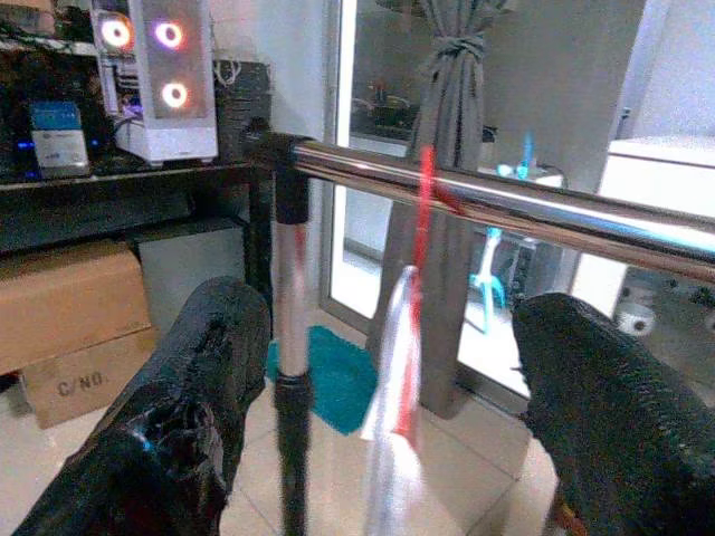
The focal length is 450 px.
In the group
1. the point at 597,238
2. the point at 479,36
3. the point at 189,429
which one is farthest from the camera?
the point at 479,36

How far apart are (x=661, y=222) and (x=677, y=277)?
0.02m

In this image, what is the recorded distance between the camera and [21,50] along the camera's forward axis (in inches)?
44.66

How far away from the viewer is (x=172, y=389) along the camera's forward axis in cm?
6.3

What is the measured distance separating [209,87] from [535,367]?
1.29 metres

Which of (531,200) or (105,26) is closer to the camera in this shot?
(531,200)

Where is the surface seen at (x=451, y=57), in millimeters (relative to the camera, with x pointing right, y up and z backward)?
(237, 516, -1125)

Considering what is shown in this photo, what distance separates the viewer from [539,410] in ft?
0.28

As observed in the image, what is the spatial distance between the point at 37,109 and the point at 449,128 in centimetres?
100.4

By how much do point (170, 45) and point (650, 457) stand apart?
129.8cm

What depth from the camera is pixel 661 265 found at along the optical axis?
162 mm

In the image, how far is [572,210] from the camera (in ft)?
0.58

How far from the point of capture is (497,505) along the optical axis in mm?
1059

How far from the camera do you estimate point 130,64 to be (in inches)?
45.44

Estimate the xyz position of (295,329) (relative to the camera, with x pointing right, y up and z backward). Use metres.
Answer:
(-0.049, -0.053, -0.353)

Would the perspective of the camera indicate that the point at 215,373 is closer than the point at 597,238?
Yes

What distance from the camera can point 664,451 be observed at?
0.06 metres

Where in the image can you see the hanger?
[425, 203]
